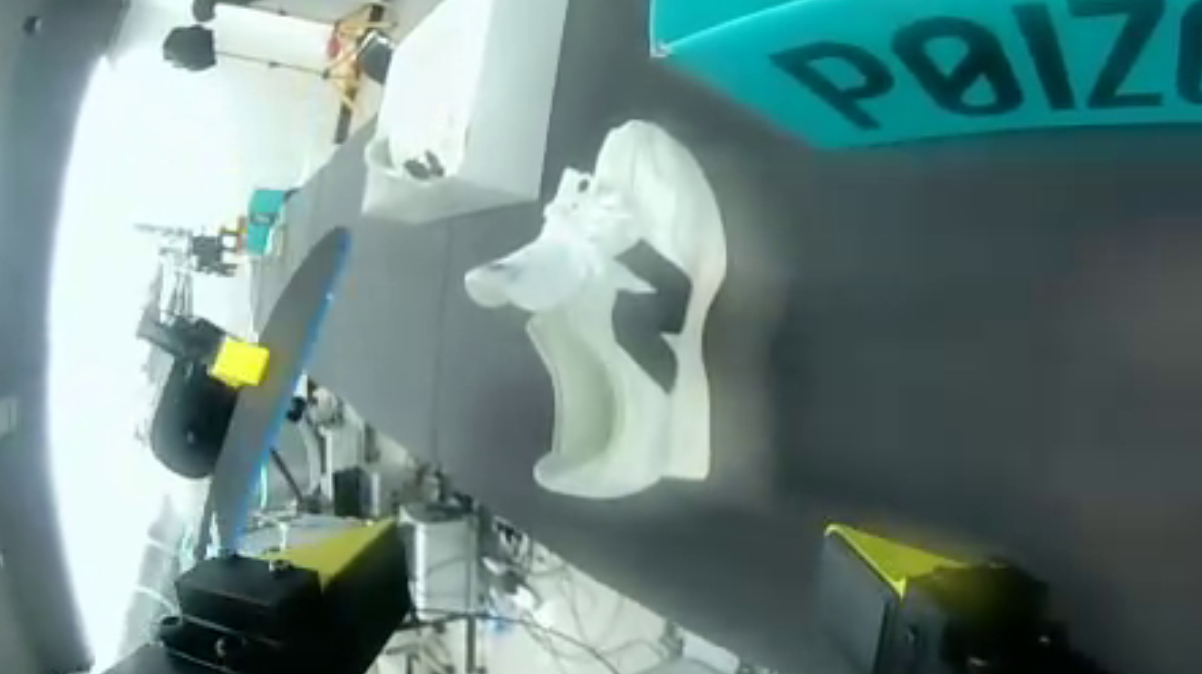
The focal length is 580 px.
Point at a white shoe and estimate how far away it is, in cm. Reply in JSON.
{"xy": [629, 430], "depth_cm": 37.7}
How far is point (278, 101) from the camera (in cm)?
400.9
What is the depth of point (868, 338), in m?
0.330
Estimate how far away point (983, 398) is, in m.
0.272
